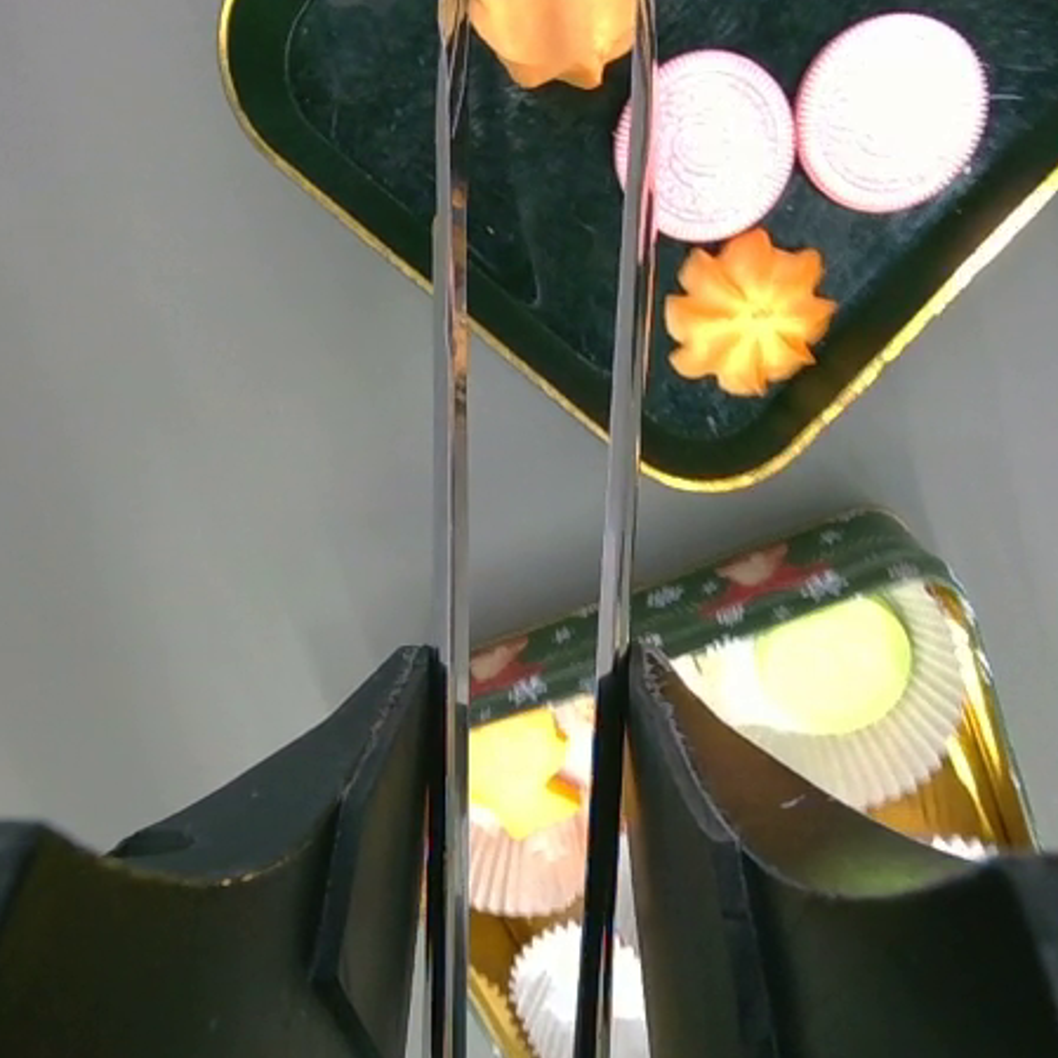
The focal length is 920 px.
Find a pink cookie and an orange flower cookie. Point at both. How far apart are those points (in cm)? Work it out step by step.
Pink cookie: at (722, 147), depth ~ 23.1 cm
Orange flower cookie: at (748, 323), depth ~ 24.0 cm
Offset in the image plane ~ 4.3 cm
Depth offset = 24.0 - 23.1 = 0.9 cm
Straight-line distance = sqrt(offset in the image plane**2 + depth offset**2) = sqrt(4.3**2 + 0.9**2) = 4.4 cm
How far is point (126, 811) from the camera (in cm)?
33.4
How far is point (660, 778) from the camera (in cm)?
10.3
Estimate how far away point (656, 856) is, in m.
0.11
